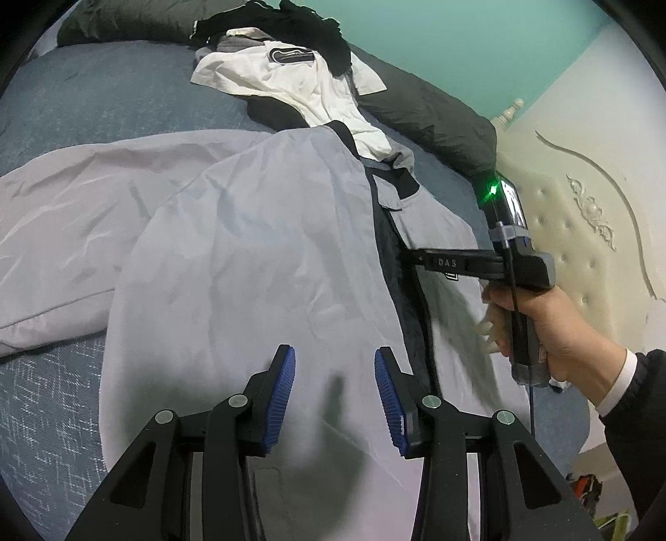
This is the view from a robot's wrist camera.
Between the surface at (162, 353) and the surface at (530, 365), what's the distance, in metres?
0.292 m.

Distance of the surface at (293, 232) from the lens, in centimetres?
19.6 cm.

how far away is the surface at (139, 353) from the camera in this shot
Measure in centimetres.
9.4 cm.

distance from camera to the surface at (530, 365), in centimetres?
18.6 cm.

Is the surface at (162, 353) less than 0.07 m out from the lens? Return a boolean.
False

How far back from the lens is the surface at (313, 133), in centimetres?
27.1 cm.

